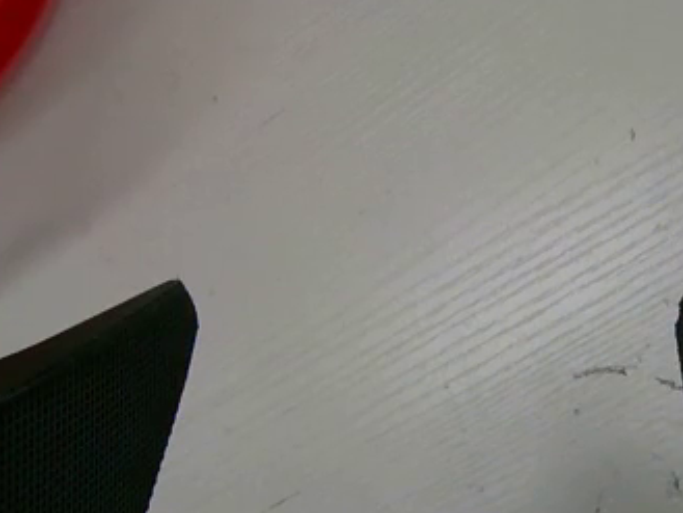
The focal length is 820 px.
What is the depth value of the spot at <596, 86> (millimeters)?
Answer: approx. 248 mm
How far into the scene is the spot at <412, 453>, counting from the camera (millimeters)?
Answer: approx. 251 mm
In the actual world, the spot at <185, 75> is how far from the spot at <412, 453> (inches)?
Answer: approx. 7.3 in
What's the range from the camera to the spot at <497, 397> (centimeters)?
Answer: approx. 24.1 cm
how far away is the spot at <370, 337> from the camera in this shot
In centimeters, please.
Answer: approx. 26.8 cm
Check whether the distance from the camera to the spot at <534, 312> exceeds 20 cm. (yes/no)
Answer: yes
